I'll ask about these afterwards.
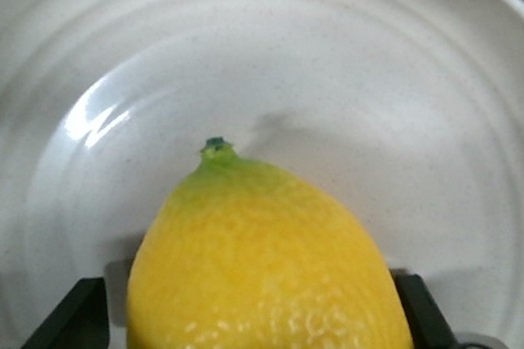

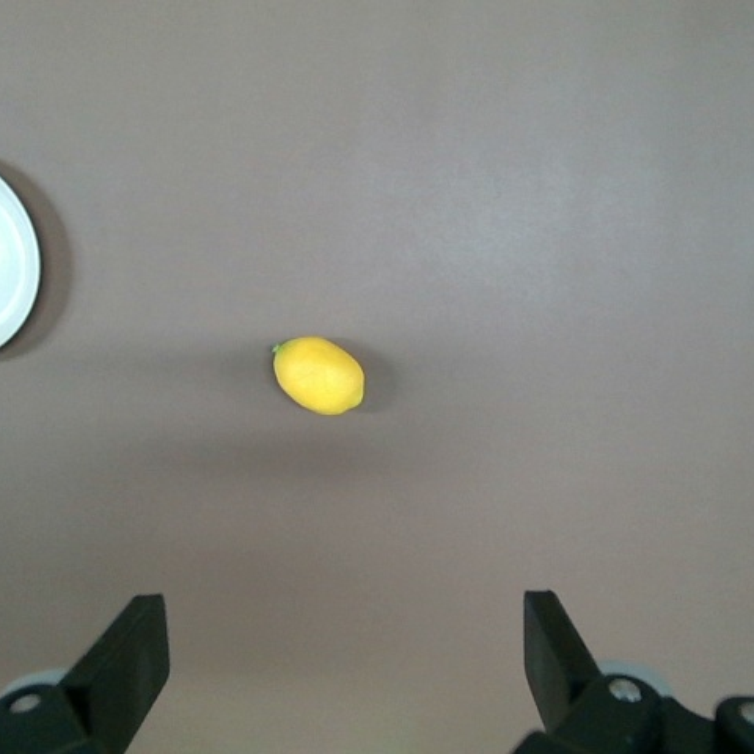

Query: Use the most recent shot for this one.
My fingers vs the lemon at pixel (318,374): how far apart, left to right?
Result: Lining my fingers up with the lemon at pixel (318,374) takes a sideways move of 1.8 in left.
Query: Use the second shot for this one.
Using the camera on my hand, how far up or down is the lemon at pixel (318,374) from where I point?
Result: In the wrist camera image, the vertical offset of the lemon at pixel (318,374) from the gripper's pointing line is 0.8 in up.
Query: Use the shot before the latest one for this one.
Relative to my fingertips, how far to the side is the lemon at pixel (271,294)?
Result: The horizontal offset in the image from the tool tip to the lemon at pixel (271,294) is 0.3 in right.
